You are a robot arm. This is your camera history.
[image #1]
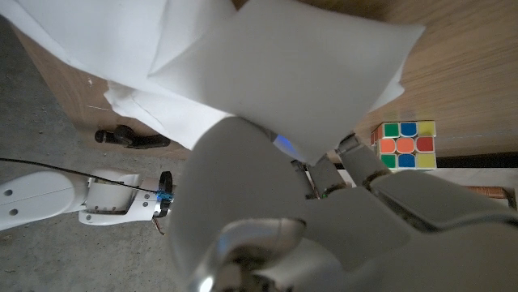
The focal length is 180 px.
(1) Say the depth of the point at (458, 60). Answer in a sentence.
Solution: The point at (458, 60) sits about 10.4 cm away.
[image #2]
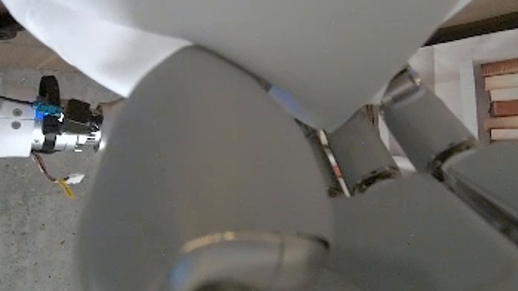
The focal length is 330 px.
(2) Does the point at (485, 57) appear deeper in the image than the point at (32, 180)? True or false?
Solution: false
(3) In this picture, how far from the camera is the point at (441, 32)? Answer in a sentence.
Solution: It's roughly 56.6 cm from the lens.
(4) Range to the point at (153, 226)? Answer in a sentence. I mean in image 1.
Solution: Its depth is about 72.7 cm.
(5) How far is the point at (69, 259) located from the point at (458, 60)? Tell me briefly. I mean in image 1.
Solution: Estimated: 92.9 cm.
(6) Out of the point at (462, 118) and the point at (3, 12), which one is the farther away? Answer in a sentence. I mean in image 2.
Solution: My answer is the point at (462, 118).
